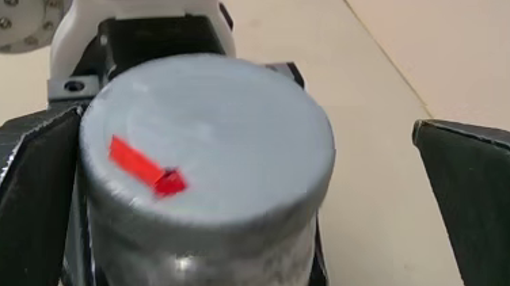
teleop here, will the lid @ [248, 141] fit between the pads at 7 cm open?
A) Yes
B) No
A
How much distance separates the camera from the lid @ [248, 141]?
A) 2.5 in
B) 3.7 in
B
